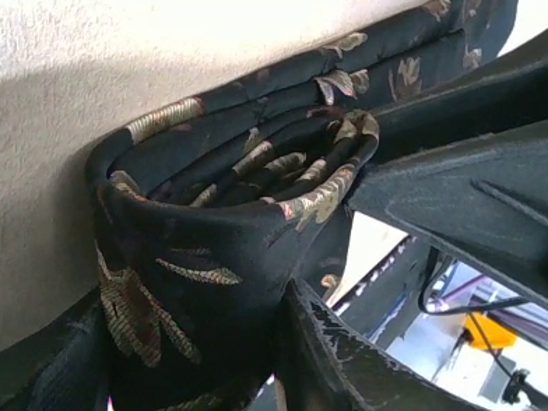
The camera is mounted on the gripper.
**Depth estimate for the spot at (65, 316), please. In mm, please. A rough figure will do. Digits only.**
115

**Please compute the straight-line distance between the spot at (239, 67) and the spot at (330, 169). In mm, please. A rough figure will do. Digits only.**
39

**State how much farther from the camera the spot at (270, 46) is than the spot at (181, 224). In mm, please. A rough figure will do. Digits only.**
65

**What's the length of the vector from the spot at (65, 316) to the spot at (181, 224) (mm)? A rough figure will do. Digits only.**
32

